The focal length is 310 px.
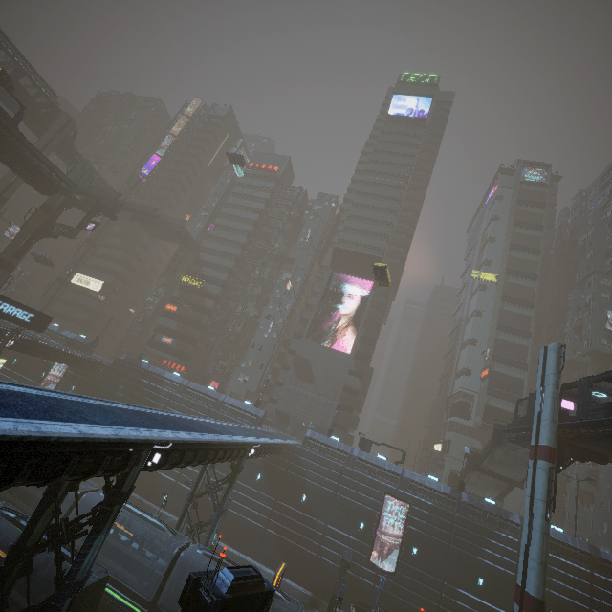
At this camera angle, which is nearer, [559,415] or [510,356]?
[559,415]

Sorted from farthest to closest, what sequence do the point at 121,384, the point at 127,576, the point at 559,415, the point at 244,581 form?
the point at 121,384 > the point at 559,415 > the point at 127,576 > the point at 244,581

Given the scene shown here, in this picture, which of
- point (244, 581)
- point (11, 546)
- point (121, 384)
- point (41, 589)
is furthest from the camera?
point (121, 384)

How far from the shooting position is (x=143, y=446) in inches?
451

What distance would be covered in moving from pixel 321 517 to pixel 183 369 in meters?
34.8

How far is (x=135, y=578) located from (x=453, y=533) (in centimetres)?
2889

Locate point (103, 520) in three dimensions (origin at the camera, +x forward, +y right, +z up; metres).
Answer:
(11.38, -7.52, -7.99)

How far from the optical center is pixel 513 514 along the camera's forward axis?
3159 centimetres

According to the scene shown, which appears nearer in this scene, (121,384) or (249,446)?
(249,446)

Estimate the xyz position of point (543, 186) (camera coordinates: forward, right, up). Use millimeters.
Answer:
(66062, 51302, 25702)

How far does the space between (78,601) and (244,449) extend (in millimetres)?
11323

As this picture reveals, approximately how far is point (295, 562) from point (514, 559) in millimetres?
21431

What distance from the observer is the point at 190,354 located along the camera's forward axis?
55219 millimetres

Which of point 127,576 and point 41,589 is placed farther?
point 127,576

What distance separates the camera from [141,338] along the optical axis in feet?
194

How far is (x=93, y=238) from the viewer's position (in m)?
59.8

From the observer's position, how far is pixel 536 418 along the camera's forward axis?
2380 centimetres

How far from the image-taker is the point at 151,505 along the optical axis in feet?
116

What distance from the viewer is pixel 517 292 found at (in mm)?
57500

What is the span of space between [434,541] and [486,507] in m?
6.57

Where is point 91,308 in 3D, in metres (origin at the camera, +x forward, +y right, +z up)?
(64.94, -45.56, -0.51)

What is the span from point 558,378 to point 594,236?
58937 millimetres

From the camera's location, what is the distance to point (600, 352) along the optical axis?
50531mm
